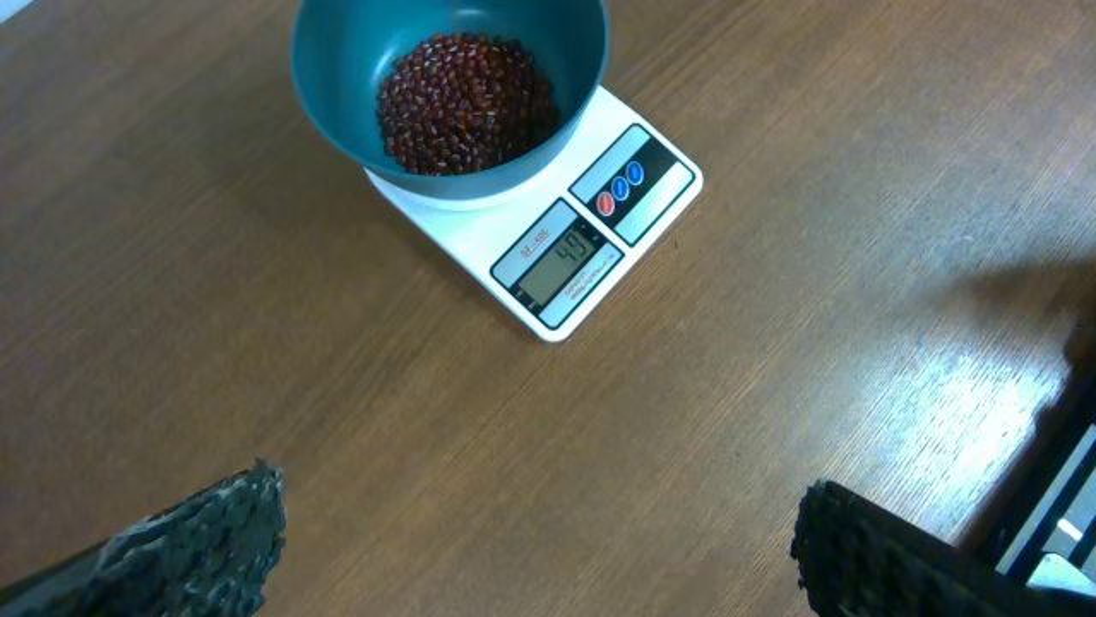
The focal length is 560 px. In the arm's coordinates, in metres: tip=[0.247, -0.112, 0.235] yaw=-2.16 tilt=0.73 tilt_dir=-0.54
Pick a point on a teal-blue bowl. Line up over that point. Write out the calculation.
Teal-blue bowl: pixel (351, 33)
Going straight down, the gripper lands at: (562, 478)
Offset right in the picture ≈ -0.127 m
Offset up in the picture ≈ 0.254 m
Picture right, in the arm's axes = (cos(yaw), sin(yaw)) = (cos(-2.16), sin(-2.16)) = (-0.556, -0.831)
Picture up, in the arm's axes = (-sin(yaw), cos(yaw)) = (0.831, -0.556)
Move = offset right × picture right + offset up × picture up = -0.127 × (-0.556, -0.831) + 0.254 × (0.831, -0.556) = (0.282, -0.036) m
New position = tip + move = (0.247, -0.112) + (0.282, -0.036) = (0.529, -0.148) m
Length of the move = √(0.282² + (-0.036)²) = 0.284 m
Lined up before moving (within 0.02 m)? 0.284 ≥ 0.02, so no
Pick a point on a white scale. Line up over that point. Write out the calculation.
White scale: pixel (550, 239)
Going straight down, the gripper lands at: (562, 478)
Offset right in the picture ≈ -0.008 m
Offset up in the picture ≈ 0.144 m
Picture right, in the arm's axes = (cos(yaw), sin(yaw)) = (cos(-2.16), sin(-2.16)) = (-0.556, -0.831)
Picture up, in the arm's axes = (-sin(yaw), cos(yaw)) = (0.831, -0.556)
Move = offset right × picture right + offset up × picture up = -0.008 × (-0.556, -0.831) + 0.144 × (0.831, -0.556) = (0.124, -0.073) m
New position = tip + move = (0.247, -0.112) + (0.124, -0.073) = (0.371, -0.185) m
Length of the move = √(0.124² + (-0.073)²) = 0.144 m
Lined up before moving (within 0.02 m)? 0.144 ≥ 0.02, so no
